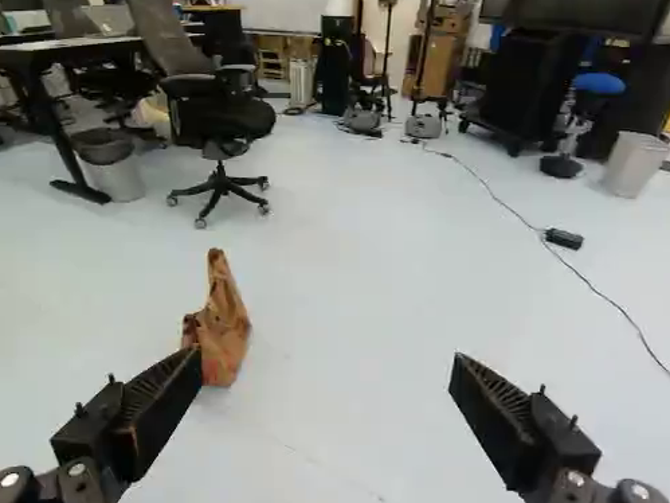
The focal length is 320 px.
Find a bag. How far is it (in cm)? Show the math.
Position in the image: (222, 328)
Opposite edges: (206, 385), (227, 259)
Span in the image = √((227 − 206)² + (385 − 259)²) = 128 px
True span ≈ 44.5 cm
Depth = focal length × true span / span in the image = 320 × 44.5 / 128 = 111.2 cm
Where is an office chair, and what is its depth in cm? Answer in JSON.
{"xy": [218, 117], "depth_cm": 164.3}
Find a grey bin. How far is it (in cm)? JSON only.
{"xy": [110, 167], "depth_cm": 196.8}
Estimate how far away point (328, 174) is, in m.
2.576
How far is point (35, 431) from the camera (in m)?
0.985
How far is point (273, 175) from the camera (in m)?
2.538
